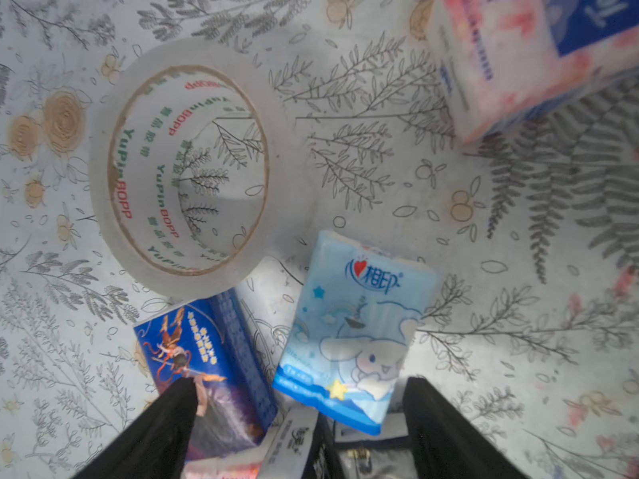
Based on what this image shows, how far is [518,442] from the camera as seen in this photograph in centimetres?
13.1

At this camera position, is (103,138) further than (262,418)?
No

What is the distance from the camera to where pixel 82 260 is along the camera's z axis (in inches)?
6.95

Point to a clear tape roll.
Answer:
[186,165]

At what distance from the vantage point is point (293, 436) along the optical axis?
12.6cm

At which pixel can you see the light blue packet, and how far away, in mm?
[356,331], 112 mm

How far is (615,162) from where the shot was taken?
117mm

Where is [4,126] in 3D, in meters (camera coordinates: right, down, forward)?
(-0.236, -0.079, 0.183)

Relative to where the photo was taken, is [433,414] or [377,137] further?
[377,137]

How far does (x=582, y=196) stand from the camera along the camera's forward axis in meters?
0.120

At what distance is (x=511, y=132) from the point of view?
0.405ft

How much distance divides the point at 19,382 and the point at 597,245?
0.379m

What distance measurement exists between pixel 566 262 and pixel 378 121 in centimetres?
9.9

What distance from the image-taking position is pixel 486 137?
0.411 feet

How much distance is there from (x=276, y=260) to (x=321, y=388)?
63mm

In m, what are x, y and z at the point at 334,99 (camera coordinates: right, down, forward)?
(0.007, -0.066, 0.136)

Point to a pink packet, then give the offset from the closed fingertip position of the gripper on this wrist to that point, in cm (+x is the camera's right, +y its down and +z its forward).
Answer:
[543,62], offset (8.0, -10.5, -0.1)

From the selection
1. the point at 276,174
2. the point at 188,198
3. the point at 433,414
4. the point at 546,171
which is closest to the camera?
the point at 433,414

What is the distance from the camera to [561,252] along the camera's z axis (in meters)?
0.123

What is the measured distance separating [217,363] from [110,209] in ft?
0.275
